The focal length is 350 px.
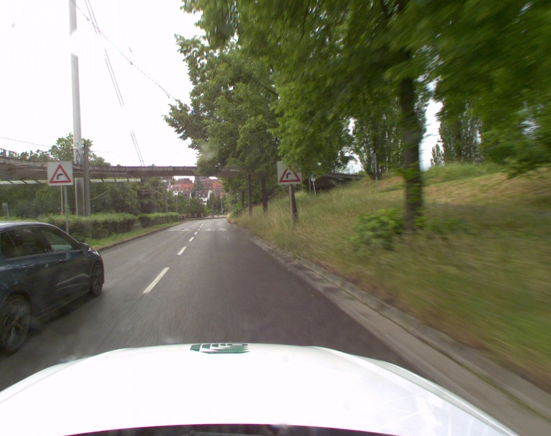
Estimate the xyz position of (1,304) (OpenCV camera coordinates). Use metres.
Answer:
(-2.84, 0.90, 3.24)

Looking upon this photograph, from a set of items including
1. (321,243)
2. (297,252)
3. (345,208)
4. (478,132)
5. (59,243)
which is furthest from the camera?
(345,208)

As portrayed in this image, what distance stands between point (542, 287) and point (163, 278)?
20.7 feet

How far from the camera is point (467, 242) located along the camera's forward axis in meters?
5.83

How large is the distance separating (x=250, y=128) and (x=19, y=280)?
33.0 ft

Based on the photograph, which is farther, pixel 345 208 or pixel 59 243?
pixel 345 208

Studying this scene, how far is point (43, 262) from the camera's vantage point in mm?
4206

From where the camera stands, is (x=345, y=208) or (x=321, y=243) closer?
(x=321, y=243)

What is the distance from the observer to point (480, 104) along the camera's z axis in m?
10.3

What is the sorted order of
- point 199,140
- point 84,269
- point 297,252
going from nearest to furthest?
point 84,269 < point 297,252 < point 199,140

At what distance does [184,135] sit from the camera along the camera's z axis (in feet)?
69.2

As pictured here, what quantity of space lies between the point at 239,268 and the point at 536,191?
40.5 ft

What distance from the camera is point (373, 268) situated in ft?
18.1

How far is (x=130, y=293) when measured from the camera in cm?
619

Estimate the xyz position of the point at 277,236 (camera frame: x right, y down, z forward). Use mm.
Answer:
(-35, 653, 12756)

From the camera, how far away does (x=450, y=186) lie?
2124 cm

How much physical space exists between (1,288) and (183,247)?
10913mm

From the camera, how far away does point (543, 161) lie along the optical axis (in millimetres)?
13617

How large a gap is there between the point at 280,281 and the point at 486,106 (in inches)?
299

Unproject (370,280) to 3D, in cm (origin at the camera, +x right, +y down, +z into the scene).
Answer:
(141, 96, 588)

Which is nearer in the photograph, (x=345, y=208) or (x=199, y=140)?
(x=345, y=208)

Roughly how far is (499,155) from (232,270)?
98.0 ft

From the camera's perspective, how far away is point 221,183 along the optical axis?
41.8 meters
